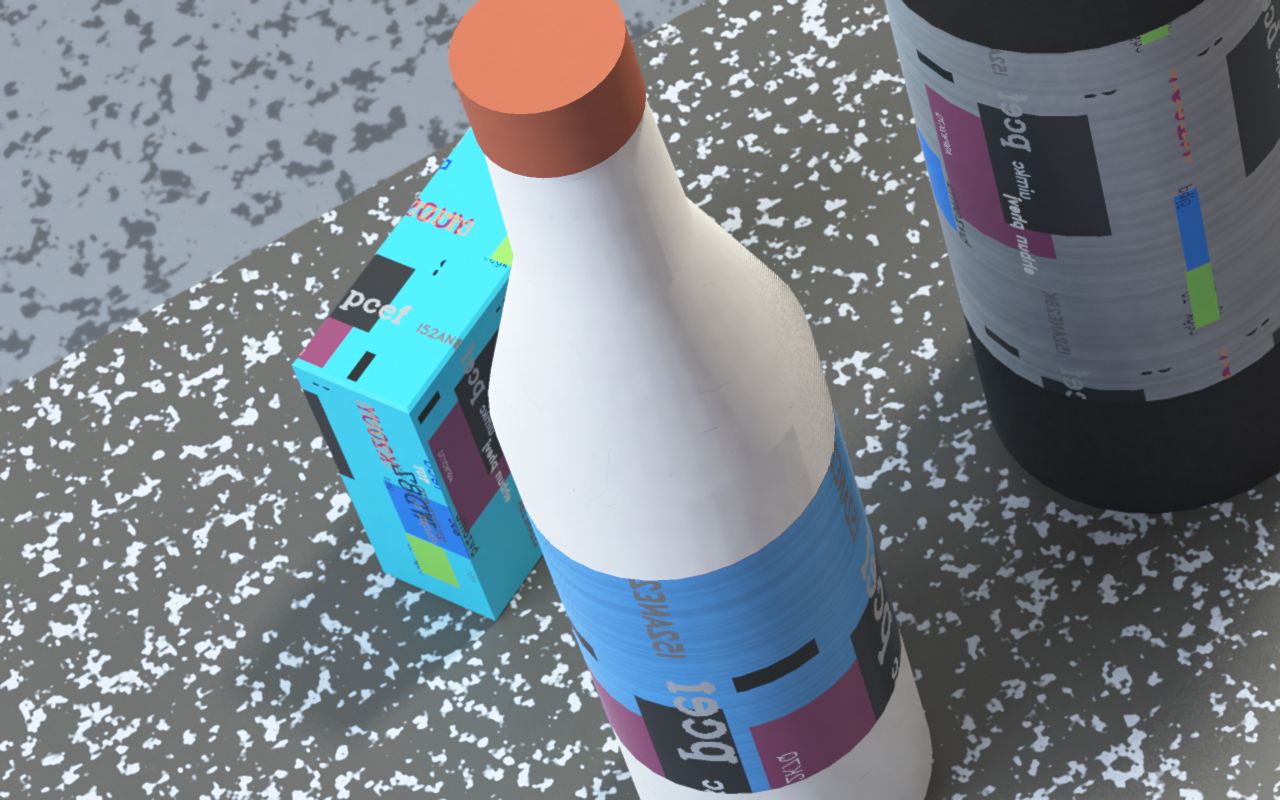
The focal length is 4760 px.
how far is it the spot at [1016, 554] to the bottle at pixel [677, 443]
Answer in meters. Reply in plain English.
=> Estimated: 0.170 m.
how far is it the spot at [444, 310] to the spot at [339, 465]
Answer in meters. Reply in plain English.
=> Estimated: 0.048 m.
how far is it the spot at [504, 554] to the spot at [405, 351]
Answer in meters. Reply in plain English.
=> Estimated: 0.064 m.
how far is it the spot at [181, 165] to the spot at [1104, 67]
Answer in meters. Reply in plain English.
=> Estimated: 1.488 m.
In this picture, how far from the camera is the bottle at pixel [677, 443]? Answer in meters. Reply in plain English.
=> About 0.835 m from the camera.
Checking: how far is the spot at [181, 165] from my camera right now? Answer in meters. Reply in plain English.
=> Maybe 2.326 m.
